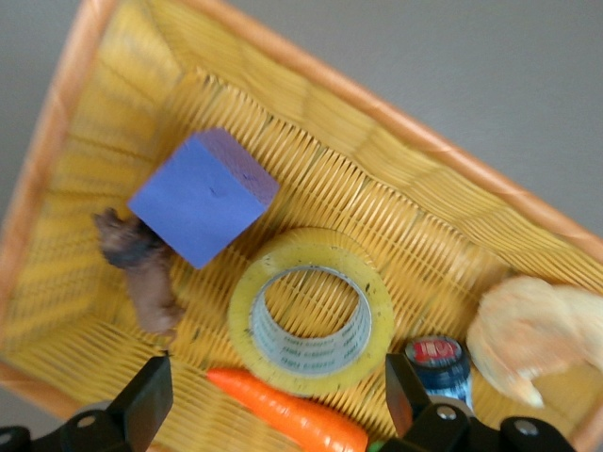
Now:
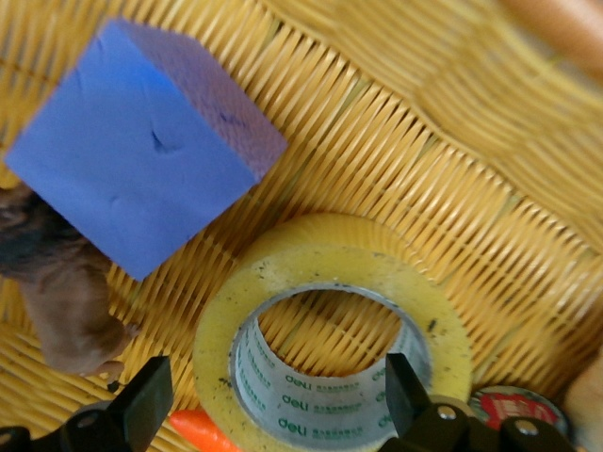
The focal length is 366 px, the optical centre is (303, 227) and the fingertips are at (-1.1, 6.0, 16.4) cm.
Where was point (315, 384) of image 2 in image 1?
[304, 342]
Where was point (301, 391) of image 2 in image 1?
[295, 345]
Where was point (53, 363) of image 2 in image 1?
[142, 325]
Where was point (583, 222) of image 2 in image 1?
[460, 225]
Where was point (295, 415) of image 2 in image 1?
[292, 357]
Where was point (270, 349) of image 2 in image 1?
[274, 321]
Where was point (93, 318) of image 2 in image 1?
[165, 298]
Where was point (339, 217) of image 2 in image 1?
[313, 229]
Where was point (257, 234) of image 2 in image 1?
[262, 243]
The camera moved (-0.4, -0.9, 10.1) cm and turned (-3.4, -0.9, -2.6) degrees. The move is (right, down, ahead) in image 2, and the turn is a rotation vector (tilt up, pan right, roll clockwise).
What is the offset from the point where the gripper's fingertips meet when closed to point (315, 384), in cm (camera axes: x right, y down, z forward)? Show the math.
In image 1: (304, 342)
Lens distortion: small
With the camera's turn undone = (304, 342) rotated by (3.4, 0.9, 2.6) degrees = (305, 319)
Shift in y = 319 - 384 = -65 px
Pixels from centre = 319 - 227 = 92 px
Depth = (focal length * move down - pixels from centre * move ahead) / shift = (366 * (-0.9) - 92 * 10.1) / (-65) = (-329.4 - 929.2) / (-65) = -1258.6 / (-65) = 19.4 cm
Right of the camera = (x - centre x) * depth / focal length = (315 - 303) * 19.4 / 366 = 0.6 cm
Down from the camera = (y - centre y) * depth / focal length = (384 - 227) * 19.4 / 366 = 8.3 cm
Offset = (right, down, depth) - fingertips = (0.6, 8.3, 19.4) - (-1.1, 6.0, 16.4) = (1.7, 2.3, 3.0) cm
Between the fingers? no
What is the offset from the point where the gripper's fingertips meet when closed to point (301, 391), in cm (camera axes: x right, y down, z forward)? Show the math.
In image 1: (295, 345)
Lens distortion: small
With the camera's turn undone = (295, 345) rotated by (3.4, 0.9, 2.6) degrees = (296, 321)
Shift in y = 321 - 391 = -70 px
Pixels from centre = 321 - 227 = 94 px
Depth = (focal length * move down - pixels from centre * move ahead) / shift = (366 * (-0.9) - 94 * 10.1) / (-70) = (-329.4 - 949.4) / (-70) = -1278.8 / (-70) = 18.3 cm
Right of the camera = (x - centre x) * depth / focal length = (301 - 303) * 18.3 / 366 = -0.1 cm
Down from the camera = (y - centre y) * depth / focal length = (391 - 227) * 18.3 / 366 = 8.2 cm
Offset = (right, down, depth) - fingertips = (-0.1, 8.2, 18.3) - (-1.1, 6.0, 16.4) = (1.0, 2.2, 1.9) cm
Between the fingers? no
